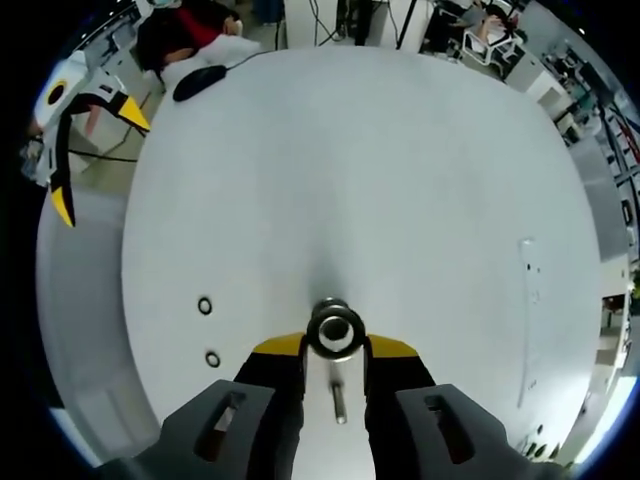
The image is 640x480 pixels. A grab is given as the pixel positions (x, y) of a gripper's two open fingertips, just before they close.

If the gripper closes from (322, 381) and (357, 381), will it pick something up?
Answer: No

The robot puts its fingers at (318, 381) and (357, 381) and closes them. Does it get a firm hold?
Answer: No

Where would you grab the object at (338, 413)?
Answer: [[321, 400], [355, 401]]

